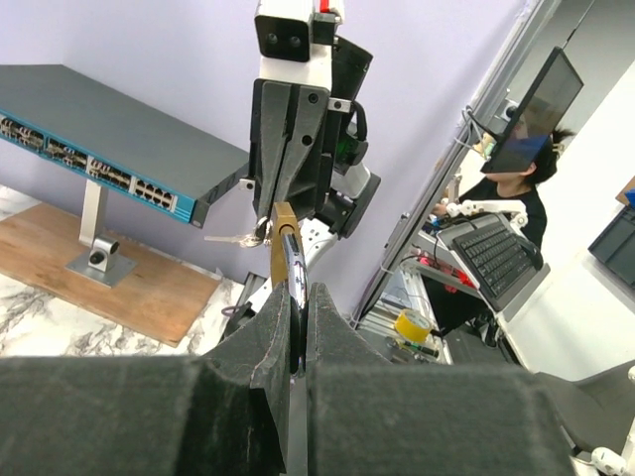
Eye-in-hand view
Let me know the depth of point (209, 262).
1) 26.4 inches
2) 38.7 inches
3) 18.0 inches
2
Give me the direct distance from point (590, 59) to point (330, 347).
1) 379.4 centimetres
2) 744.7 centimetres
1
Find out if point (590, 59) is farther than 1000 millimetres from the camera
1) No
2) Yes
2
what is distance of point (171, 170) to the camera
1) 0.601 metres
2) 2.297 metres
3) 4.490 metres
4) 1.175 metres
1
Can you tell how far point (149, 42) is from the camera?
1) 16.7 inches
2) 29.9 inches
2
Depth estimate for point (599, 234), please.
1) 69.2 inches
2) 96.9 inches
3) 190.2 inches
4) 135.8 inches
2
